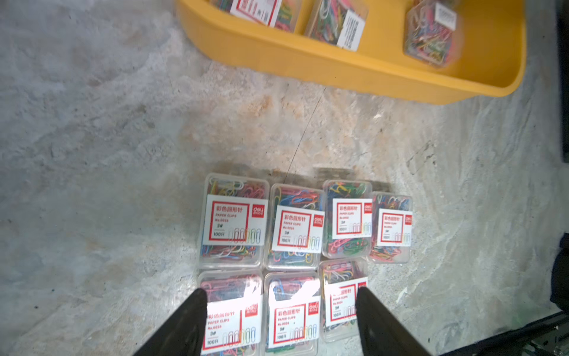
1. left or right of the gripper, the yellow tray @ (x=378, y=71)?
With respect to the fingers, the yellow tray is located on the right.
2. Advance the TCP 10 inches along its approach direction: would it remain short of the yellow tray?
Nope.
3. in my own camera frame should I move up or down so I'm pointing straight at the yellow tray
Judging by the wrist camera, the tool tip reaches alignment with the yellow tray by moving up.
